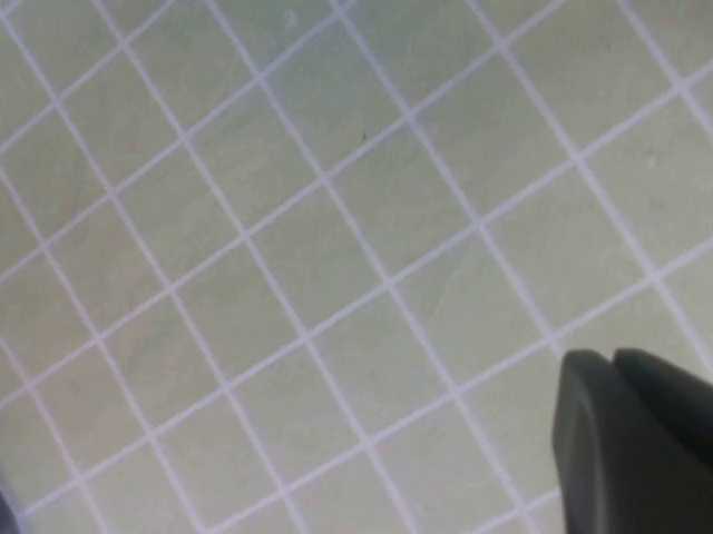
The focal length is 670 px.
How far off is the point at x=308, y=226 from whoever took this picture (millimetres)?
~266 mm

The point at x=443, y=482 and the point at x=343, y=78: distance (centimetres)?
~16.0 cm

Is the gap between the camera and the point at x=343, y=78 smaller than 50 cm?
yes

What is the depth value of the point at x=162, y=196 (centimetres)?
~28.2 cm

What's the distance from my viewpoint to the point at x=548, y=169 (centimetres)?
~24.2 cm

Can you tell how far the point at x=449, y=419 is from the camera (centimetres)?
~25.5 cm

